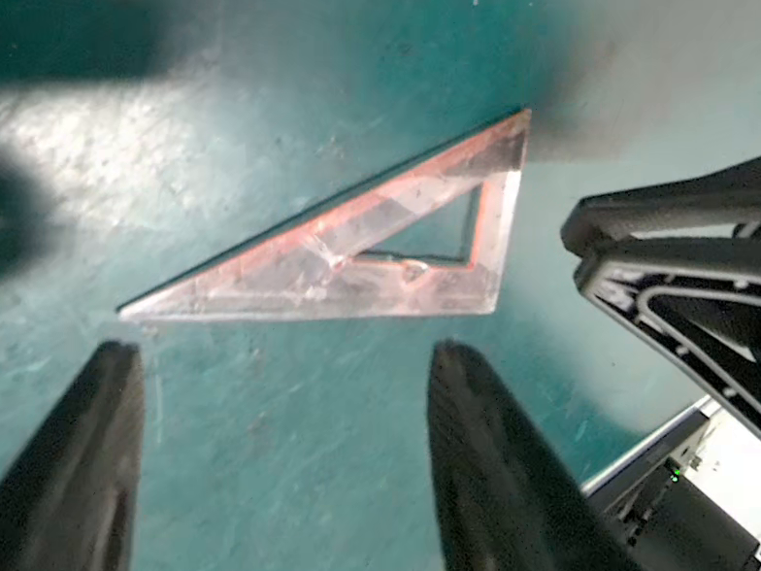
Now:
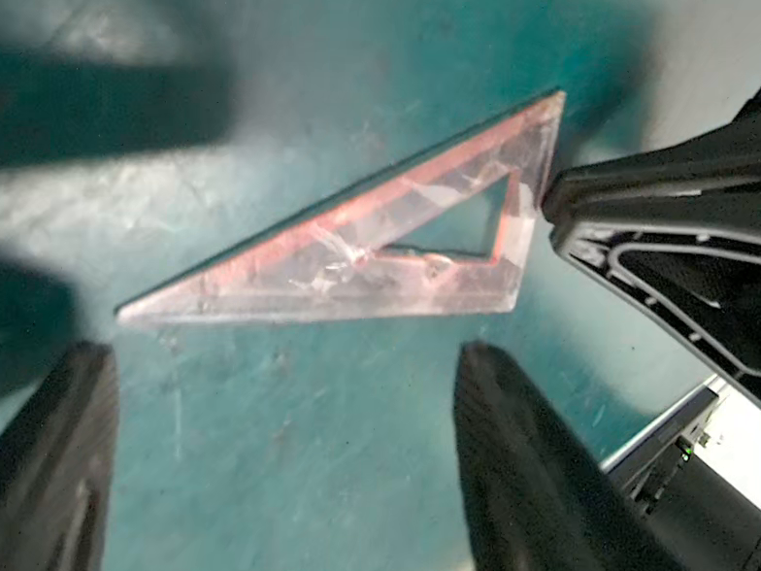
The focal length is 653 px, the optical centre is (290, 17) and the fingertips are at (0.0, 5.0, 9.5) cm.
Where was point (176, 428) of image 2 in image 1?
[157, 414]
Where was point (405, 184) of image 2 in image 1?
[380, 195]
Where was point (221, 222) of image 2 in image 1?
[198, 223]
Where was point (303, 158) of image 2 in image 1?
[273, 167]
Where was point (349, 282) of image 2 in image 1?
[329, 286]
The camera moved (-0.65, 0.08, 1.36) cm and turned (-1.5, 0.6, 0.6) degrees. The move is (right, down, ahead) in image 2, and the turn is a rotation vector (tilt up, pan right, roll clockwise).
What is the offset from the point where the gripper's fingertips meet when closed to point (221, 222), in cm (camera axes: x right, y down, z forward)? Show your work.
Same point in image 1: (198, 223)
Lens distortion: small
Corrected for the turn = (198, 223) rotated by (1.5, -0.6, -0.6) degrees = (194, 206)
Parallax in x = 194 - 221 = -27 px
Pixels from centre = 194 - 290 = -96 px
Depth = (focal length × move right - pixels from centre × move ahead) / parallax = (653 × (-0.65) - (-96) × 1.36) / (-27) = (-424.45 - (-130.56)) / (-27) = -293.89 / (-27) = 10.9 cm
Right of the camera ≈ -1.2 cm
Down from the camera ≈ 3.2 cm
From the fingertips = (right, down, depth) - fingertips = (-1.2, 3.2, 10.9) - (0.0, 5.0, 9.5) = (-1.2, -1.8, 1.4) cm
Between the fingers? no
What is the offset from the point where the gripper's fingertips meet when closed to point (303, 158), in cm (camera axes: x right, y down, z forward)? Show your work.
Same point in image 1: (273, 167)
Lens distortion: small
Corrected for the turn = (273, 167) rotated by (1.5, -0.6, -0.6) degrees = (268, 149)
Parallax in x = 268 - 303 = -35 px
Pixels from centre = 268 - 290 = -22 px
Depth = (focal length × move right - pixels from centre × move ahead) / parallax = (653 × (-0.65) - (-22) × 1.36) / (-35) = (-424.45 - (-29.92)) / (-35) = -394.53 / (-35) = 11.3 cm
Right of the camera = (x - centre x) × depth / focal length = (303 - 290) × 11.3 / 653 = 0.2 cm
Down from the camera = (y - centre y) × depth / focal length = (158 - 17) × 11.3 / 653 = 2.4 cm
From the fingertips = (right, down, depth) - fingertips = (0.2, 2.4, 11.3) - (0.0, 5.0, 9.5) = (0.2, -2.6, 1.8) cm
Between the fingers? no
